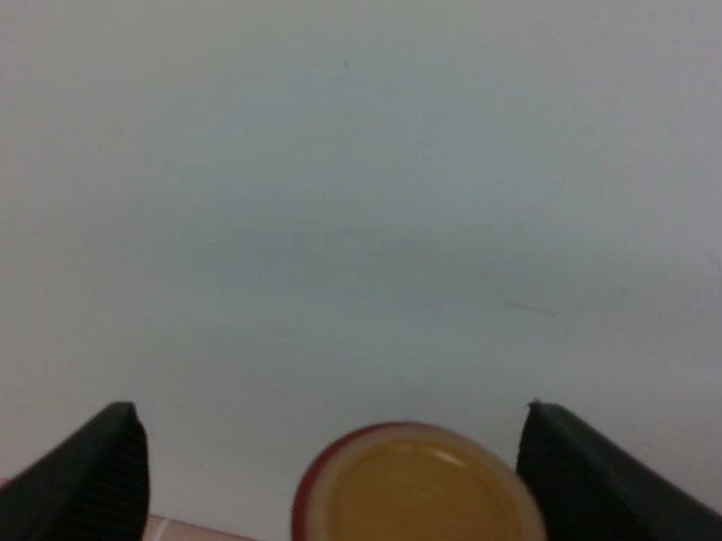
how far between the spot at pixel (484, 26) and the spot at pixel (673, 281)
Give it in metres. Leave out the unit. 0.093
How much more distant from the viewpoint is the spot at pixel (416, 371) than the spot at pixel (673, 281) (metres)? Leave out the unit. 0.045
At what distance from the camera does the spot at pixel (564, 325) appear (metres)? Leave out the unit. 0.225
Which would the camera see as farther away: the spot at pixel (484, 26) or the spot at pixel (505, 484)? spot at pixel (484, 26)
